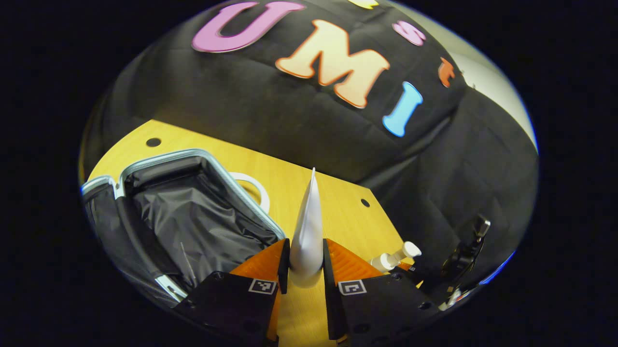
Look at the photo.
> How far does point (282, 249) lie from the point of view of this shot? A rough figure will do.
4 inches
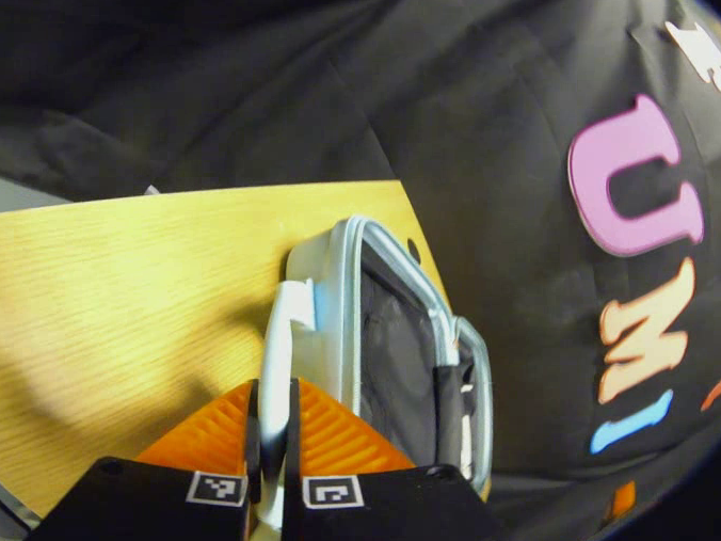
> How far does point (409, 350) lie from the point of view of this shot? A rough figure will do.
12 inches
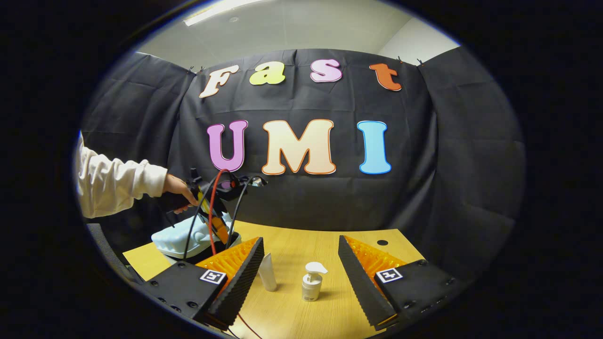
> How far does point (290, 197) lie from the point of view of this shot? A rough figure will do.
29 inches
